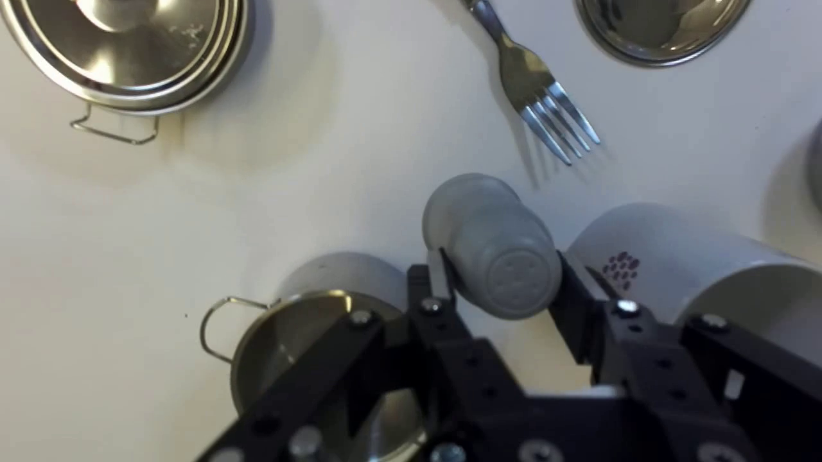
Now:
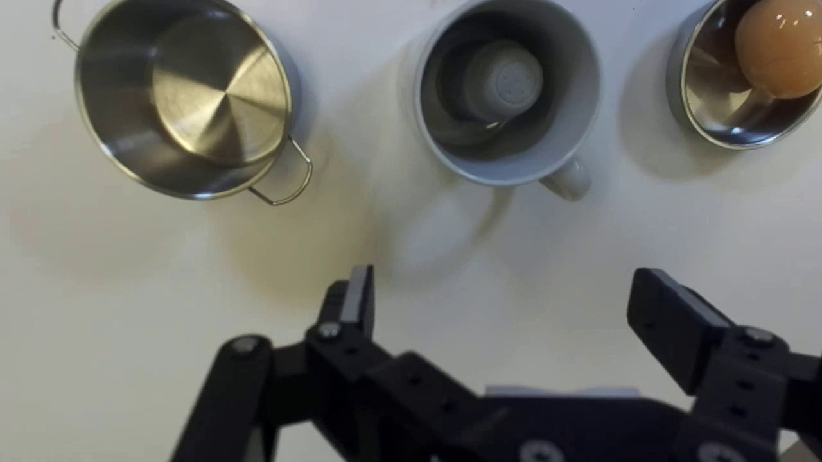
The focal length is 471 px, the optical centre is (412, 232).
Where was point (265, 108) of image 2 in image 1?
hidden
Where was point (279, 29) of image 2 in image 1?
[387, 254]
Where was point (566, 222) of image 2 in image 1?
hidden
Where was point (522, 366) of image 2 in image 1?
out of view
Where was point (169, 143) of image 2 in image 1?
hidden
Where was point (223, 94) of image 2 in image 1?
hidden
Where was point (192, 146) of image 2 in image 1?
hidden
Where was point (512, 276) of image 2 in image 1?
hidden
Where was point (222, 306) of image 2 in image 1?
out of view
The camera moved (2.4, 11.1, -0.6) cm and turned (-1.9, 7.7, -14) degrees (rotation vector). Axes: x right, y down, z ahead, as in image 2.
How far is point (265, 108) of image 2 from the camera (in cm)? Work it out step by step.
Match in image 1: hidden, so can't triangulate
Estimated depth ≈ 27.6 cm
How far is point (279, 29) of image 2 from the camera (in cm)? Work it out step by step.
Match in image 1: (387, 254)
Lens distortion: small
With the camera's turn undone = (387, 254) rotated by (1.9, -7.7, 14) degrees = (321, 224)
Disparity in y = 224 - 29 = 195 px
Pixels from centre = 224 - 232 = -8 px
Depth = (focal length · move down - pixels from centre · move ahead) / disparity = (471 · 11.1 - (-8) · (-0.6)) / 195 = (5228.1 - 4.8) / 195 = 5223.3 / 195 = 26.8 cm
